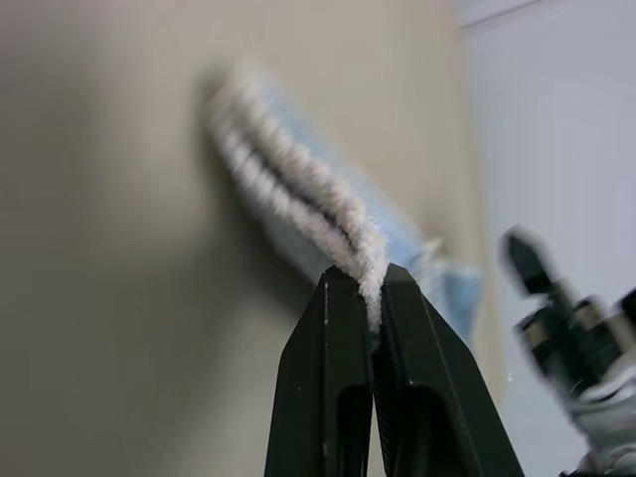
Q: In this picture, how far from the camera is pixel <145, 210>, in cm? A rough figure will do. Tell me briefly.
A: 10 centimeters or so.
Q: Depth estimate for pixel <397, 270>, please. Use cm. A rough figure will do. Tell me briefly.
A: Looks like 8 centimeters.
Q: How far is pixel <531, 324> from where the picture was taken, in cm? A rough figure will do. Tell me briefly.
A: I'd estimate 28 centimeters.
Q: How much is the distance from pixel <140, 233> to pixel <397, 270>, in cm? A rough figure will do. Tell me briefly.
A: My estimate is 7 centimeters.
